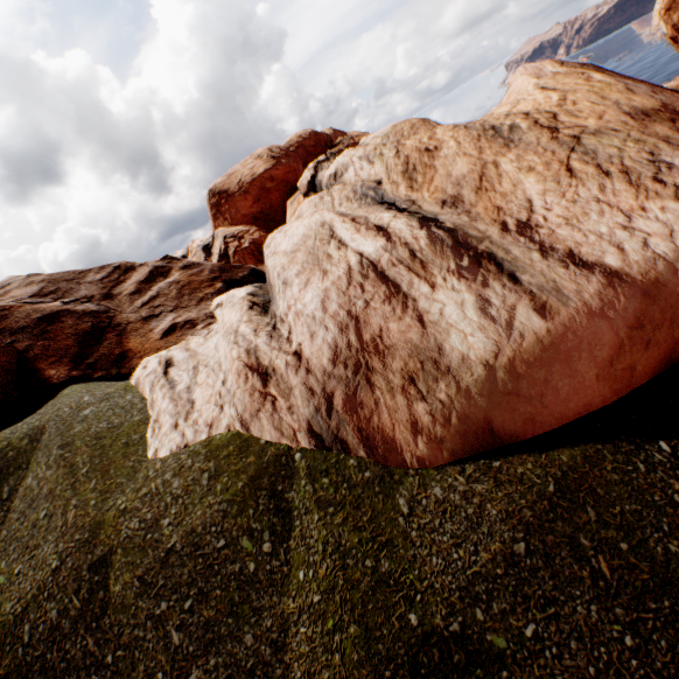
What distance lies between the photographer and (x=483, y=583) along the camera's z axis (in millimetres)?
2552

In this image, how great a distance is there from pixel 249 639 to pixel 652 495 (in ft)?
10.4

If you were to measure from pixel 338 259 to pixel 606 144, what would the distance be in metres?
3.11

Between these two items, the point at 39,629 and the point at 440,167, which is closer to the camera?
the point at 39,629

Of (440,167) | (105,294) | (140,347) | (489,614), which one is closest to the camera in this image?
(489,614)

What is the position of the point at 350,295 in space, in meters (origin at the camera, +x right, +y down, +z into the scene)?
(0.12, -0.45, 3.83)

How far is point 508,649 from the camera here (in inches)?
92.7

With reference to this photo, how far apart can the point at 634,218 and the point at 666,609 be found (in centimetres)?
308

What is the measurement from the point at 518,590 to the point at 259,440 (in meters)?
2.45

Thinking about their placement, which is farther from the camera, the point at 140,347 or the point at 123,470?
the point at 140,347

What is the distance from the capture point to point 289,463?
349cm

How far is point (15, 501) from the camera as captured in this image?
4232mm

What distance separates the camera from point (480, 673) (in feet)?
7.59

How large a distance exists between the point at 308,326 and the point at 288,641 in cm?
262

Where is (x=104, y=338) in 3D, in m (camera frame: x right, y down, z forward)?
(-3.83, -0.01, 6.25)

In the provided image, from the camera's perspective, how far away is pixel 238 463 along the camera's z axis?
11.8ft

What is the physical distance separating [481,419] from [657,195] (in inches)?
105

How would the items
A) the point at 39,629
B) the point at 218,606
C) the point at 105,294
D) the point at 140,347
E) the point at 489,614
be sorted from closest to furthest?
1. the point at 489,614
2. the point at 218,606
3. the point at 39,629
4. the point at 140,347
5. the point at 105,294

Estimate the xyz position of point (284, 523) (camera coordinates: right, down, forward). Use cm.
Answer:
(-47, 158, 322)

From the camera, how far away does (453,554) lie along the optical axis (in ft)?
8.83

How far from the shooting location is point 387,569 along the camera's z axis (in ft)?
8.97

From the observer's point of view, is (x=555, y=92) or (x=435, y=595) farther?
(x=555, y=92)

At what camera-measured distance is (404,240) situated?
3951mm
